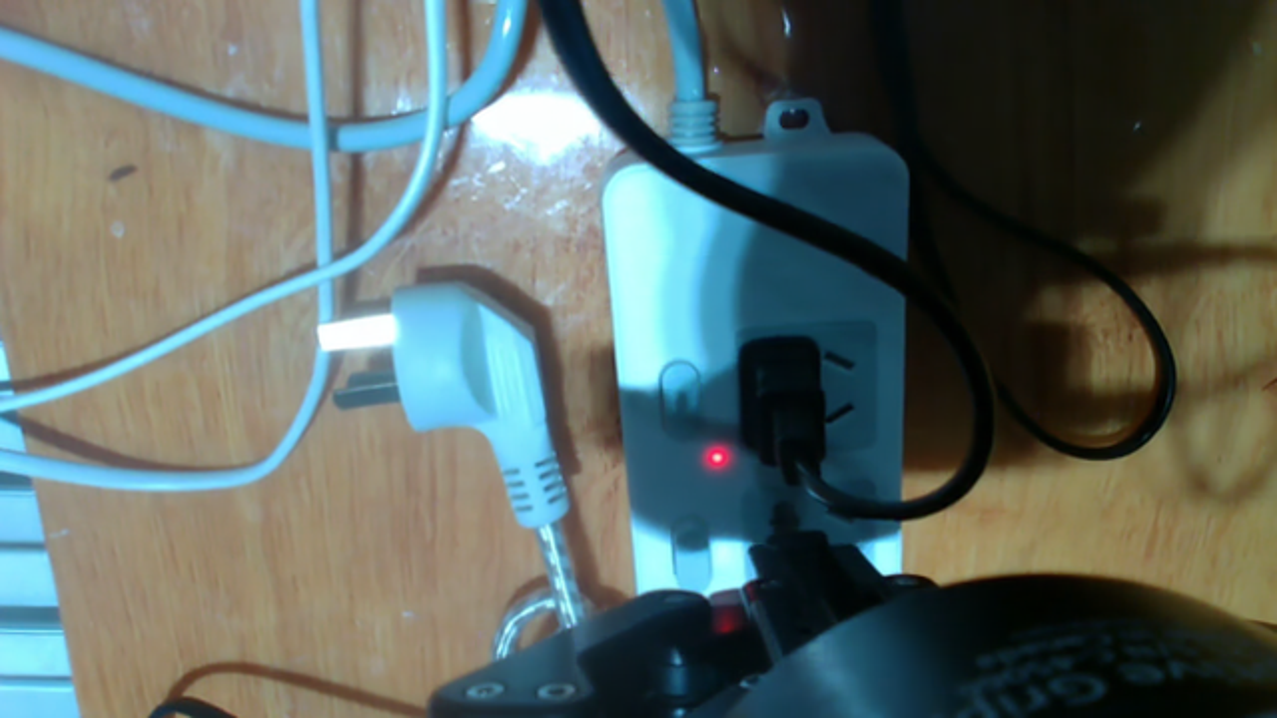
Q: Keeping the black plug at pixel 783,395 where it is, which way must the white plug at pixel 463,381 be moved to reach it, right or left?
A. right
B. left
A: A.
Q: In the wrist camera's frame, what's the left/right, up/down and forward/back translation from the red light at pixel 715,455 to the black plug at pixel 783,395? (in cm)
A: 1.4 cm right, 1.5 cm up and 1.8 cm back.
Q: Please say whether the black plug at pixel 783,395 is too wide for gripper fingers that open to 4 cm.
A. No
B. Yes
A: A.
